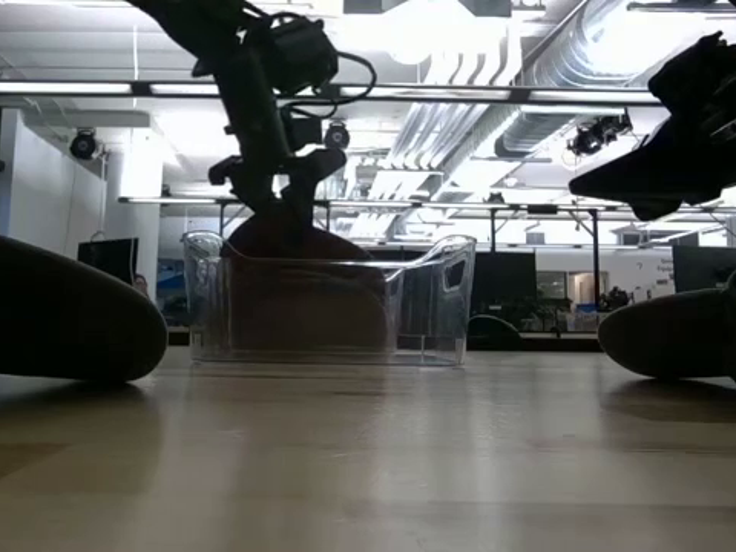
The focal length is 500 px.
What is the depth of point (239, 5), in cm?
50.0
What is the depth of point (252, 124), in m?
0.521
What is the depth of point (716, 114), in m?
0.342
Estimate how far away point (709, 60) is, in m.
0.357
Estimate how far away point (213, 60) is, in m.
0.497
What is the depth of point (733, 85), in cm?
30.4
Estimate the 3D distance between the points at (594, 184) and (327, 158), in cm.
24.0
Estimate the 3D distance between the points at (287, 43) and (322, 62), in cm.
4.5
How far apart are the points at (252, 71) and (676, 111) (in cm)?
37.8
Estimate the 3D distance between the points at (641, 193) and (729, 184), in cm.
5.9
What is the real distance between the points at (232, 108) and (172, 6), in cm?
10.8
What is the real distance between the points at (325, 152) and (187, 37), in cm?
19.0
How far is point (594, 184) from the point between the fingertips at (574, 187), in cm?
1.4
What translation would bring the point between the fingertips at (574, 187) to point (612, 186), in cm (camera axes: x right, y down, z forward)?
2.1, 0.2, -1.6
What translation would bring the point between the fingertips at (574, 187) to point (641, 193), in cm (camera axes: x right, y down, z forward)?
3.8, 0.9, -2.5
